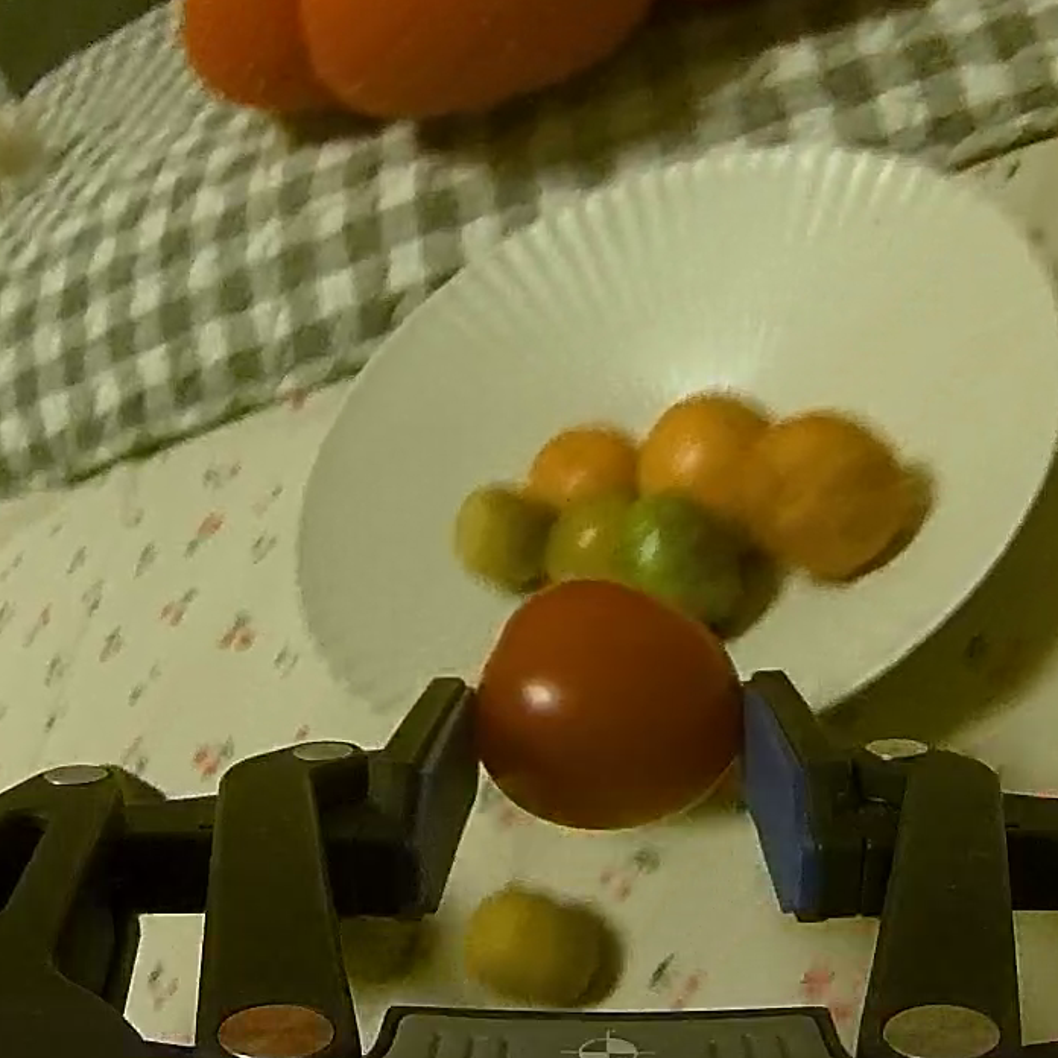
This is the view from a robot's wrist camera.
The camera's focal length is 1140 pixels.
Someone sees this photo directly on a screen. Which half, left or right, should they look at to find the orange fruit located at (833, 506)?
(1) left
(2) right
(2)
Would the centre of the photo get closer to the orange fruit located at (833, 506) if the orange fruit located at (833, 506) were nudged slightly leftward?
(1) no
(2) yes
(2)
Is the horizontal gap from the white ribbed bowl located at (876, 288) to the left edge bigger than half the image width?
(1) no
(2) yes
(2)
